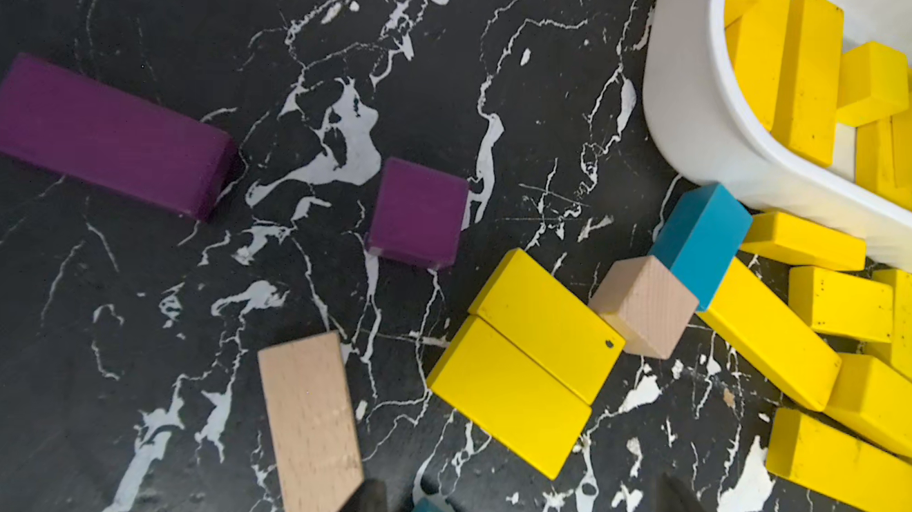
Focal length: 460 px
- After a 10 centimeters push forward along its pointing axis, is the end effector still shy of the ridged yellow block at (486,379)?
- No
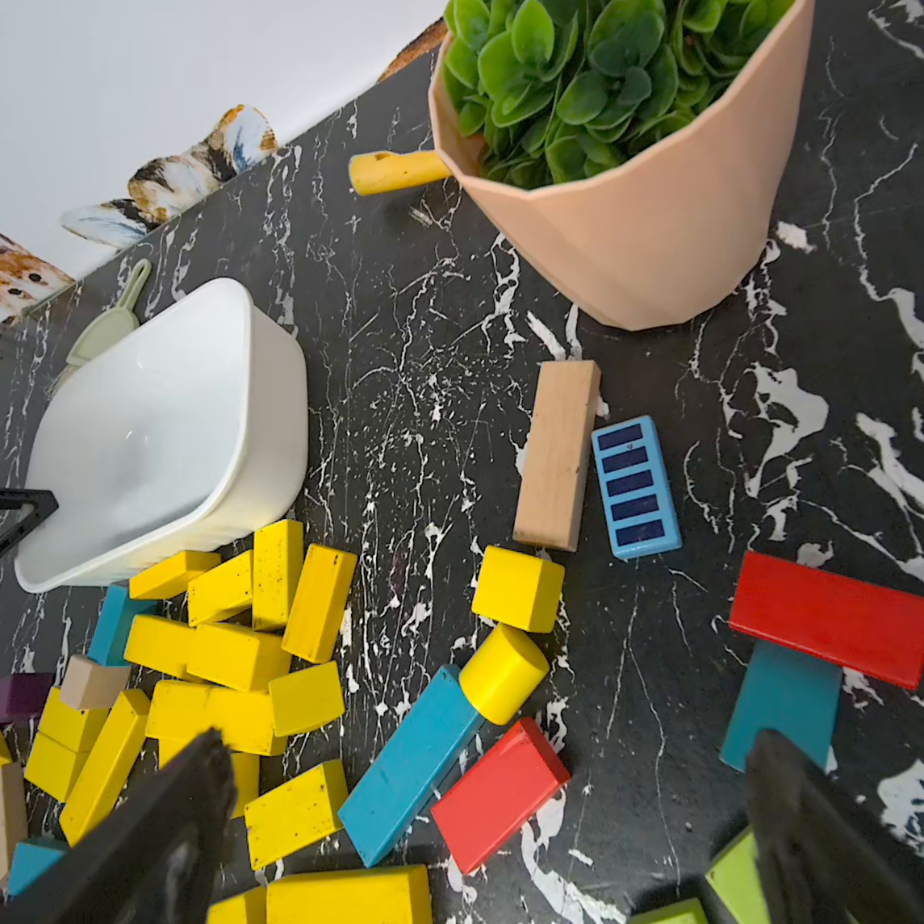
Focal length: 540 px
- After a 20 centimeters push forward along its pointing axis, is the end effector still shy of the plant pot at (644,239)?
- No
